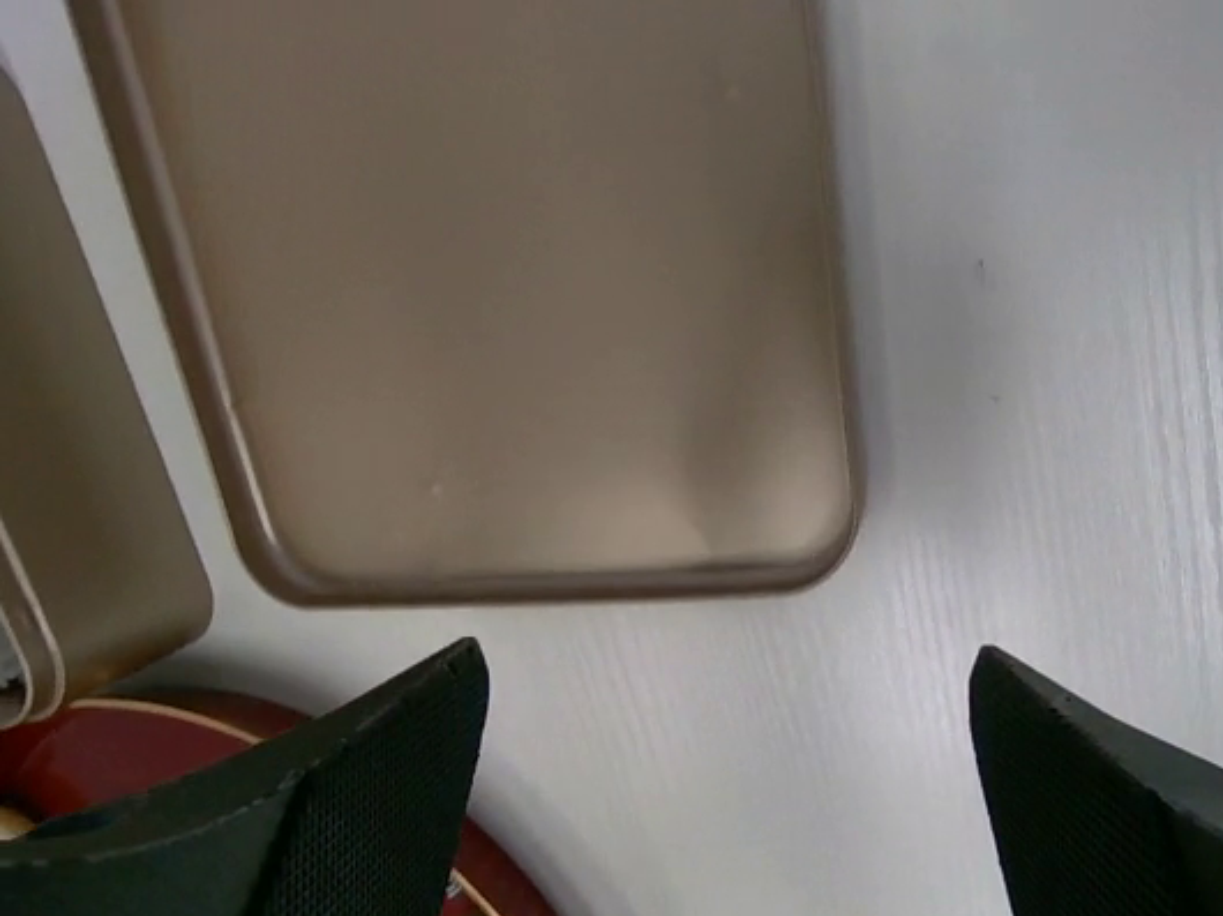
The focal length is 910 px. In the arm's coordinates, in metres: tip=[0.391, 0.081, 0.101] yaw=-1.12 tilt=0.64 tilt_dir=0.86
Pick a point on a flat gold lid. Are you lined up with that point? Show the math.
Flat gold lid: at (511, 278)
Spot straight below the gripper: (826, 532)
Offset right in the image ≈ -0.081 m
Offset up in the image ≈ 0.060 m
Image right, in the arm's axes = (cos(yaw), sin(yaw)) = (cos(-1.12), sin(-1.12)) = (0.436, -0.900)
Image up, in the arm's axes = (-sin(yaw), cos(yaw)) = (0.900, 0.436)
Move = offset right * image right + offset up * image up = -0.081 * (0.436, -0.900) + 0.060 * (0.900, 0.436) = (0.019, 0.099) m
Target = tip + move = (0.391, 0.081) + (0.019, 0.099) = (0.410, 0.180) m
Distance to move = sqrt(0.019^2 + 0.099^2) = 0.101 m
Lined up (within 0.02 m)? 0.101 >= 0.02, so no
